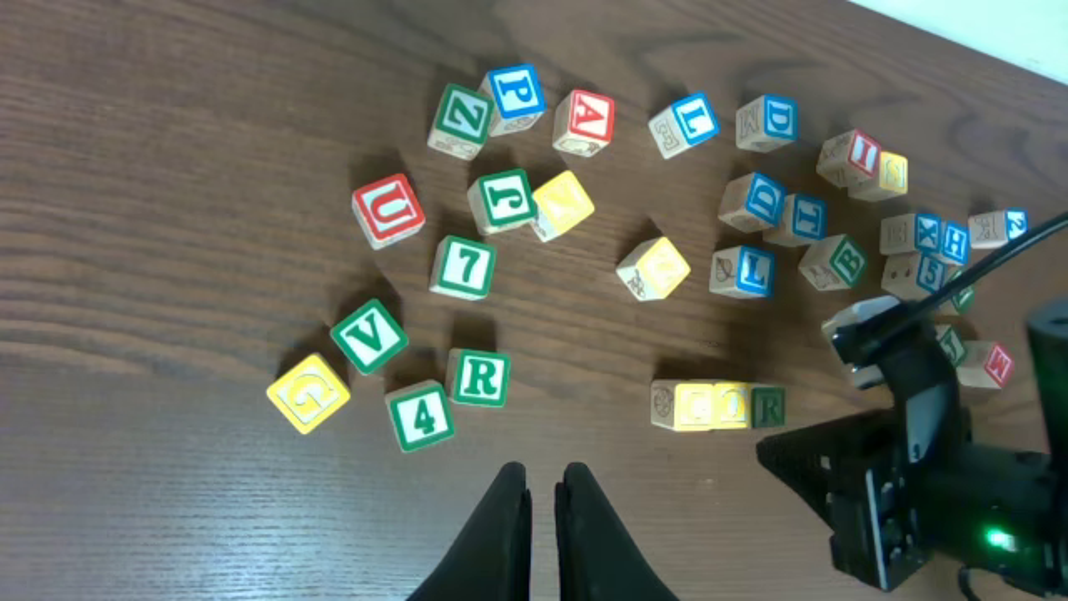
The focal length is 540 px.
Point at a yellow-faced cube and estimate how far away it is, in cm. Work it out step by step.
Location: (564, 206)
Opposite edges: (533, 222), (583, 189)
Apparent span = sqrt((583 - 533)^2 + (222 - 189)^2) = 60 px
Physical span: about 3.7 cm
Distance from the camera = focal length * physical span / apparent span = 540 * 3.7 / 60 = 33.3 cm
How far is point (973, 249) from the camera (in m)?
0.496
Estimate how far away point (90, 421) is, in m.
0.269
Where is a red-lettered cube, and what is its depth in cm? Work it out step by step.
Location: (387, 209)
Opposite edges: (374, 182), (401, 239)
Apparent span = sqrt((401 - 374)^2 + (239 - 182)^2) = 63 px
Physical span: about 3.4 cm
Distance from the camera = focal length * physical span / apparent span = 540 * 3.4 / 63 = 29.1 cm
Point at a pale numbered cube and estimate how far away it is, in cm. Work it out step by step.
Location: (685, 126)
Opposite edges: (654, 139), (712, 110)
Apparent span = sqrt((712 - 654)^2 + (139 - 110)^2) = 65 px
Physical span: about 4.3 cm
Distance from the camera = focal length * physical span / apparent span = 540 * 4.3 / 65 = 35.7 cm
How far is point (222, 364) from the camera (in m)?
0.290
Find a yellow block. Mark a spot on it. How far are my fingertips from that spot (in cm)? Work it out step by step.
Where the fingertips would meet: at (532, 493), depth: about 9.5 cm
Yellow block: at (309, 393), depth: about 27.6 cm
Forward = object depth - fingertip depth = 27.6 - 9.5 = 18.1 cm
Right of the fingertips: about -11.6 cm
Down from the fingertips: about 1.3 cm
Straight-line distance = sqrt(forward^2 + right^2 + down^2) = sqrt(18.1^2 + (-11.6)^2 + 1.3^2) = 21.5 cm
